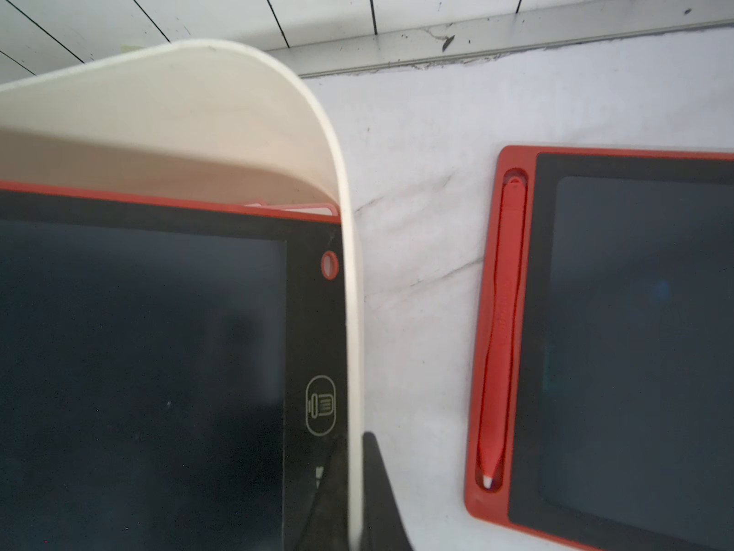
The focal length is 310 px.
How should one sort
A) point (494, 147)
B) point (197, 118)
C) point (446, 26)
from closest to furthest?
point (197, 118)
point (494, 147)
point (446, 26)

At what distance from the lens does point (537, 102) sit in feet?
0.477

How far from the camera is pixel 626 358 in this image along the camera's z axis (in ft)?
0.387

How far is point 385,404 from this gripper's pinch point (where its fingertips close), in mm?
39

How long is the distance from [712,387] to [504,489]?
7.9cm

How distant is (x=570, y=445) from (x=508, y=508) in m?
0.031

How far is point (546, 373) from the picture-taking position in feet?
0.400

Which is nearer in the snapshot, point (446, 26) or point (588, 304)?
point (588, 304)

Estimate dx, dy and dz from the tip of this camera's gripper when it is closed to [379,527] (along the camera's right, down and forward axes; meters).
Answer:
(0.006, -0.004, -0.034)

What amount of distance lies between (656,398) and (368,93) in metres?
0.173

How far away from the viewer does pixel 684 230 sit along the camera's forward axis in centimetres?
12.2

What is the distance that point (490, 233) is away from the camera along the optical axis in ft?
0.443

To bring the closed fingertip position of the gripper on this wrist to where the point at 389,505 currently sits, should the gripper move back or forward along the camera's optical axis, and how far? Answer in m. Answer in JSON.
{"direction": "back", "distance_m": 0.029}

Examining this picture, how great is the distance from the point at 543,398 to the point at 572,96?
12.4cm

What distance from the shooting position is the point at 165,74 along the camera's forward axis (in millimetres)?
83

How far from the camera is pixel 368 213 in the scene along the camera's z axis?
151 millimetres

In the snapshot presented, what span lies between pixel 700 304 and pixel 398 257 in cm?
11.1

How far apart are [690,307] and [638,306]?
0.016 metres

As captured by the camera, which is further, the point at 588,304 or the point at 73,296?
the point at 588,304

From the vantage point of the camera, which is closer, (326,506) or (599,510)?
(326,506)

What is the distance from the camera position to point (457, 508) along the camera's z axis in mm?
122

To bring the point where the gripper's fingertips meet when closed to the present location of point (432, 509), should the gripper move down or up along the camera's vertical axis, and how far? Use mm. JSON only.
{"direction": "down", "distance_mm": 36}

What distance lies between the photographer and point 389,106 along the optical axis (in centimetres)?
16.0

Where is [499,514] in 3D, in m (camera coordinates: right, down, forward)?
(0.049, 0.083, 0.117)

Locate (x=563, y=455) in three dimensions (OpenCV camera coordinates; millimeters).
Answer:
(72, 61, 116)

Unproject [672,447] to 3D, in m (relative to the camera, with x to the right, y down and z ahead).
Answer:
(0.106, 0.056, 0.111)

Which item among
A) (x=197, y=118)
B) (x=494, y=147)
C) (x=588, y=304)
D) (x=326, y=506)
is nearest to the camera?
(x=326, y=506)
